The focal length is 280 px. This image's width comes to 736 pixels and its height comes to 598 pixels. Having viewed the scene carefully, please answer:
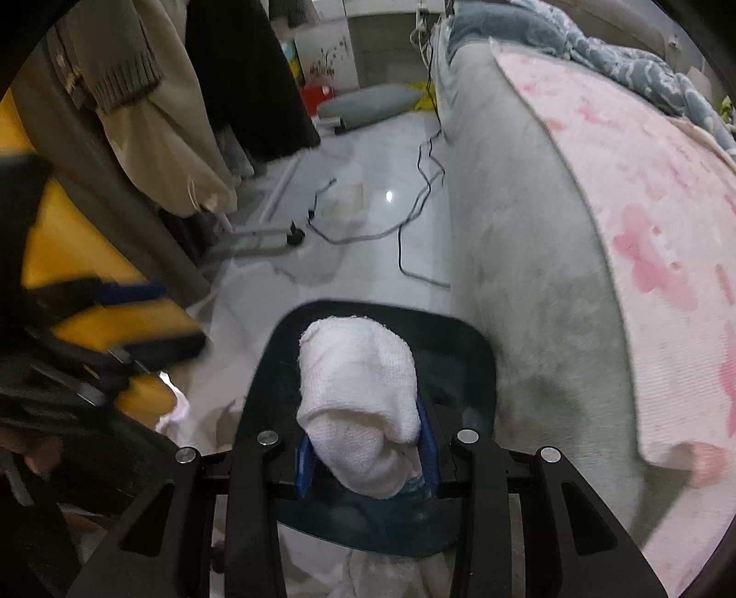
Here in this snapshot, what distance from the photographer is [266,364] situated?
262mm

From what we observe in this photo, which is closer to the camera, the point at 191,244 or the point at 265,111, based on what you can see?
the point at 265,111

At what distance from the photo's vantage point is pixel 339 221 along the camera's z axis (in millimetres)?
739

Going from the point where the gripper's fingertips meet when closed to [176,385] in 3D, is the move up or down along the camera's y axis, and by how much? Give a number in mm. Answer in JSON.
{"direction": "down", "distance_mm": 151}

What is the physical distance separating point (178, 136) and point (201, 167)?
0.069 metres

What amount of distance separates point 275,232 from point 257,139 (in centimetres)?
29.0

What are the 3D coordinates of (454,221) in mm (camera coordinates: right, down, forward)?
(159, -160, 481)

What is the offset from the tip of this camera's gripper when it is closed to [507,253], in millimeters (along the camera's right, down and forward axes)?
(106, -80, 66)

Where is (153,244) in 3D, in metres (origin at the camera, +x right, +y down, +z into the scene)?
(-0.445, -0.136, 0.453)

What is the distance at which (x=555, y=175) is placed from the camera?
152 mm

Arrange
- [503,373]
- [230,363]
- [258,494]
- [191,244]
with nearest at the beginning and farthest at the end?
[258,494] < [503,373] < [230,363] < [191,244]

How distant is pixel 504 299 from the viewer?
0.190 meters

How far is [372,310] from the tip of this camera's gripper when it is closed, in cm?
14.3

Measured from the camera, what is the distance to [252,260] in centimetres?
71.4

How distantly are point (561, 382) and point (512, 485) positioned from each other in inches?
3.05

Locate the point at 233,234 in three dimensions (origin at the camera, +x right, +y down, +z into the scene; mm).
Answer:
(-371, -208, 702)

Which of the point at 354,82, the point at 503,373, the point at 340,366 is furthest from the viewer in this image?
the point at 354,82

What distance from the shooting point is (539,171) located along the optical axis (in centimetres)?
16.8

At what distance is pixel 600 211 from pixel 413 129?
1.100 metres

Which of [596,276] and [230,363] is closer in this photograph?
[596,276]

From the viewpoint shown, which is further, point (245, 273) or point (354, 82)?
point (354, 82)

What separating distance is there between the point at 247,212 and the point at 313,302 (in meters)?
0.698

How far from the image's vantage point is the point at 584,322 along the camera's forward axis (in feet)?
0.355

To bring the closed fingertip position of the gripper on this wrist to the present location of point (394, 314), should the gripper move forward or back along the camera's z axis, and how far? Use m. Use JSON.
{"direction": "forward", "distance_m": 0.133}

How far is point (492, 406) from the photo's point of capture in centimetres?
20.2

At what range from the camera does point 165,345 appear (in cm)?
10.3

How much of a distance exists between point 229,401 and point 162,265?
33.7 centimetres
